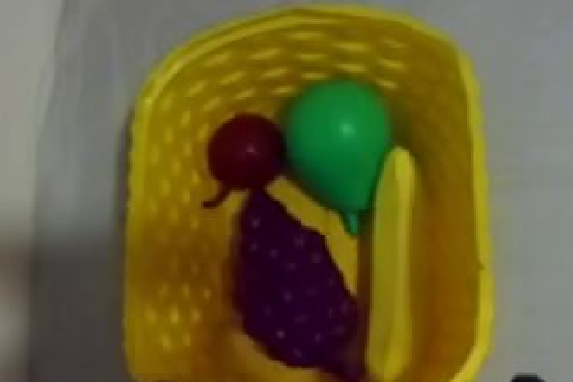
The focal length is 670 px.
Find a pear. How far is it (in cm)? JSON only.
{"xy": [338, 137], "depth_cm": 40.2}
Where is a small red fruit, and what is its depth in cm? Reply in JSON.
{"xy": [246, 149], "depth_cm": 42.6}
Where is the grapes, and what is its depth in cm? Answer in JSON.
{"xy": [293, 289], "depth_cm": 39.0}
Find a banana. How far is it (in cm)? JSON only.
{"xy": [392, 273], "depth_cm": 37.8}
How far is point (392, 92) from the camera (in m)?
0.407
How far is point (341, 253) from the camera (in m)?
0.442
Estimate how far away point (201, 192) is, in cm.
42.9
